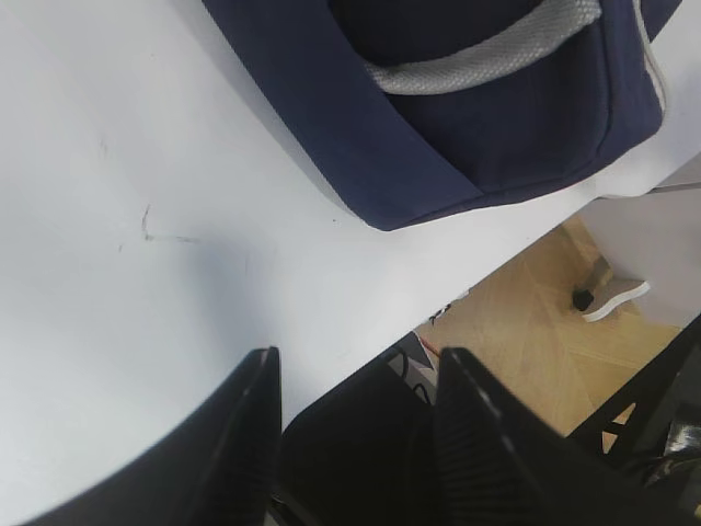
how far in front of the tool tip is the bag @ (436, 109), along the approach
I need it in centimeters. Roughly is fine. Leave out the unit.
13
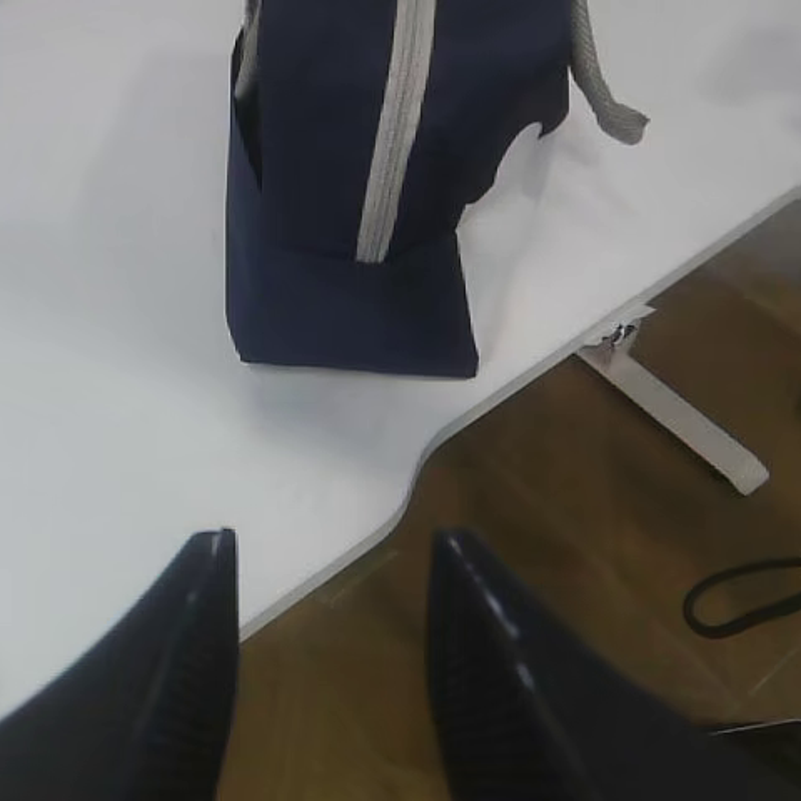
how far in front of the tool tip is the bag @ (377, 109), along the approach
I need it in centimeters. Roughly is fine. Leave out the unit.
25
